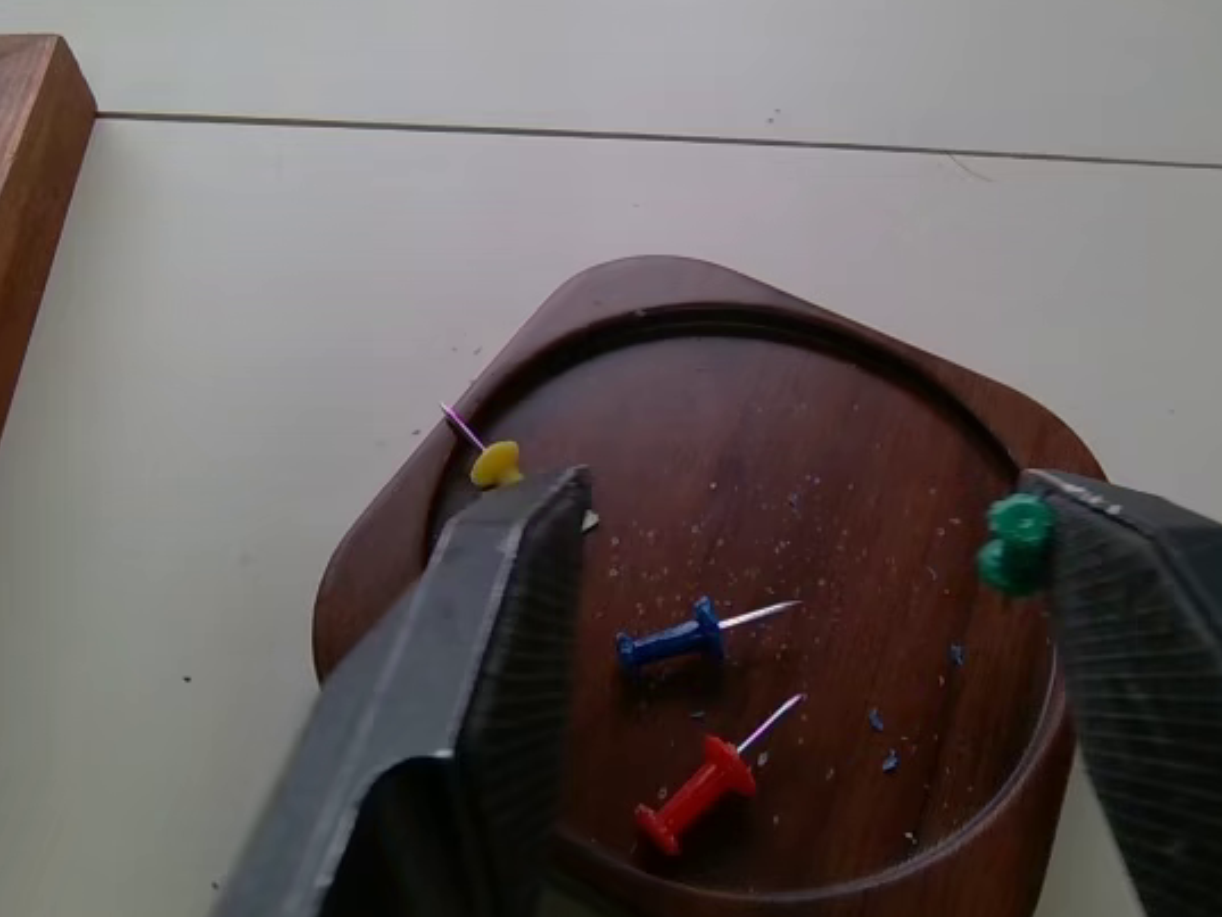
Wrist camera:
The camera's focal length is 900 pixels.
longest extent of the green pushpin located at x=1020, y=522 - 11 mm
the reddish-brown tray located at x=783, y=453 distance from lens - 143 mm
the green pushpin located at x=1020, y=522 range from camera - 97 mm
